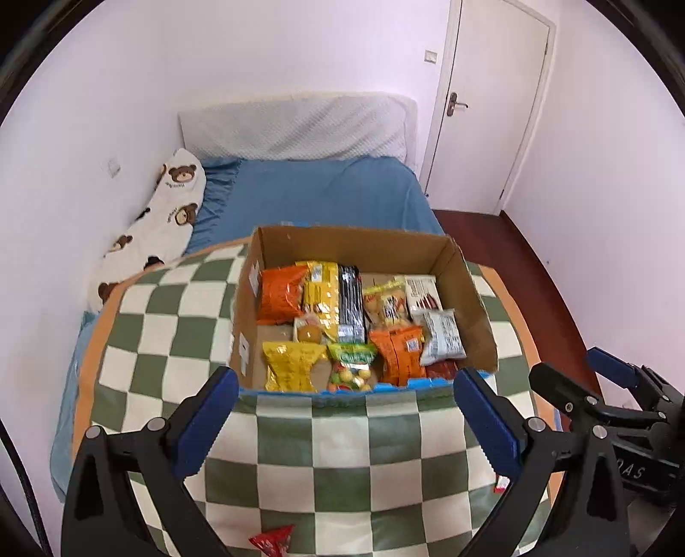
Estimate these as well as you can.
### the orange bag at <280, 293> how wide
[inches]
2.5 in

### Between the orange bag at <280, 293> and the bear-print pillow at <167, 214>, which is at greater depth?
The bear-print pillow

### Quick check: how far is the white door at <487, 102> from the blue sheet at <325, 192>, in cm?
136.5 cm

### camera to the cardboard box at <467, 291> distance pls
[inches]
14.9 in

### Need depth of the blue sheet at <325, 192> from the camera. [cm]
124.7 cm

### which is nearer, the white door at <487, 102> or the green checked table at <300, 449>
The green checked table

